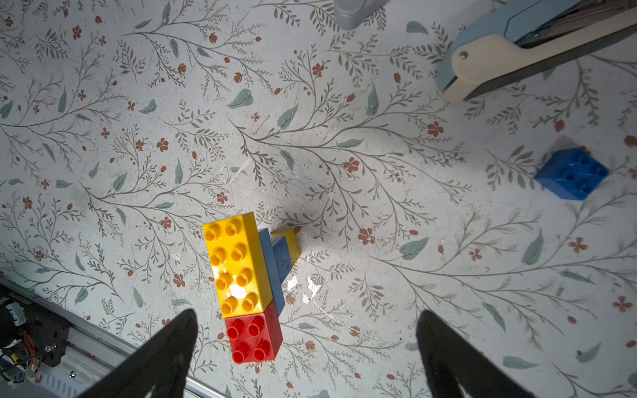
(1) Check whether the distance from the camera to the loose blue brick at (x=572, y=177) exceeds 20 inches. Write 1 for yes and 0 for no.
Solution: 0
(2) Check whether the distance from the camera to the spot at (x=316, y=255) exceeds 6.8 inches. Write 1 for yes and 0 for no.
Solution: 1
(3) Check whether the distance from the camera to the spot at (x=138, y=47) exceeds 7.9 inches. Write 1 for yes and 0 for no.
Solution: 1
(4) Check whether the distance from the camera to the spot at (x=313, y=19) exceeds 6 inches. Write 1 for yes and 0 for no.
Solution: 1
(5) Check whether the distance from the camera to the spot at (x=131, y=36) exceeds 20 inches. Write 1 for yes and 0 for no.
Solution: 0
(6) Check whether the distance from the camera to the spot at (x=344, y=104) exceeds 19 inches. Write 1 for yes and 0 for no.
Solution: 0
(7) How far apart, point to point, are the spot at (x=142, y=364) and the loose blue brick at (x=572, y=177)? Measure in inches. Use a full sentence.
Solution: Taking depth into account, the spot at (x=142, y=364) and the loose blue brick at (x=572, y=177) are 12.3 inches apart.
